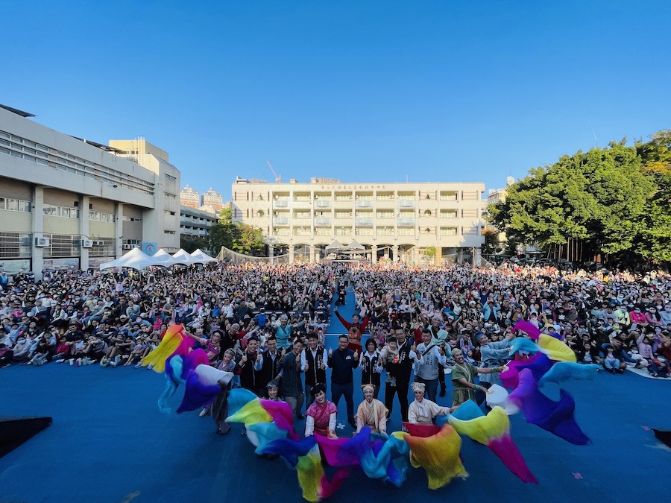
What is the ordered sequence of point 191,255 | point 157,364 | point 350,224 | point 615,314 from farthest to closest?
point 350,224, point 191,255, point 615,314, point 157,364

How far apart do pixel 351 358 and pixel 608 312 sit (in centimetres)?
854

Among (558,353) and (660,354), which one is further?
(660,354)

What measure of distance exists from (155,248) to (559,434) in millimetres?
32130

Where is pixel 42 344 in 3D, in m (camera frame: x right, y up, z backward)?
(-6.81, -2.17, -7.57)

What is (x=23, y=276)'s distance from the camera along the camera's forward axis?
17.4 metres

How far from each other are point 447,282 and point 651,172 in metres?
17.2

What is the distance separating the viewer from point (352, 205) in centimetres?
4050

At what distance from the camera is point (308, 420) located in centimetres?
355

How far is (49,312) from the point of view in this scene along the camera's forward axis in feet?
32.1

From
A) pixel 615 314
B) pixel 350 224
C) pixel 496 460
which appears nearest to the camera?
pixel 496 460

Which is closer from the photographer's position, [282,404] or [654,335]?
[282,404]

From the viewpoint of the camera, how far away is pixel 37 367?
7191 mm

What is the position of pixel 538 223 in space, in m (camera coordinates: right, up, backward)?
(14.38, 1.95, -23.02)

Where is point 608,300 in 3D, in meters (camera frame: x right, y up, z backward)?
(8.86, -1.60, -10.57)

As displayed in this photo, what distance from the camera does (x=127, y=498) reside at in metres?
3.38

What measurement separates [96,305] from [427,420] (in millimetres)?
10519

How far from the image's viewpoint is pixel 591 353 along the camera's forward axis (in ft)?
24.7

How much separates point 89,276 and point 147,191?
1403 cm

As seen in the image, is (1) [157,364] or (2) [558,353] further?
(1) [157,364]

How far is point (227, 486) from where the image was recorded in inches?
140

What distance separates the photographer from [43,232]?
20.3 meters

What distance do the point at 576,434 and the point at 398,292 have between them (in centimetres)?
833
